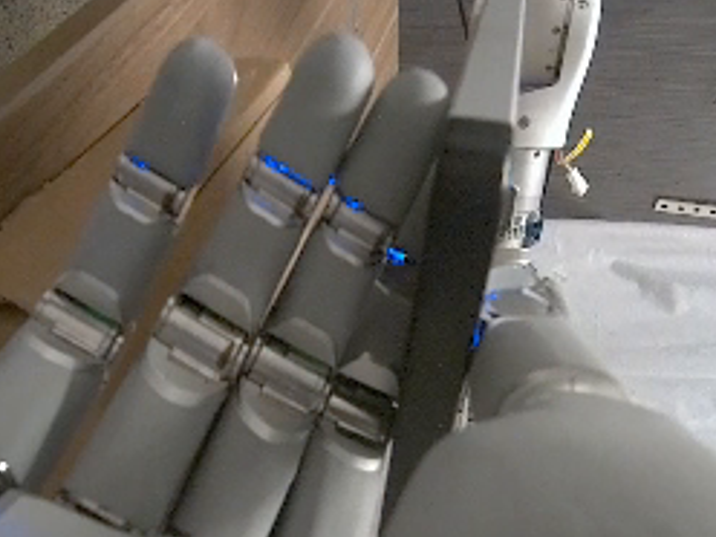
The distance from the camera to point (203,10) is 37.7 cm.
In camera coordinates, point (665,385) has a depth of 101.8 cm.
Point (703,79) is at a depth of 198.8 cm.
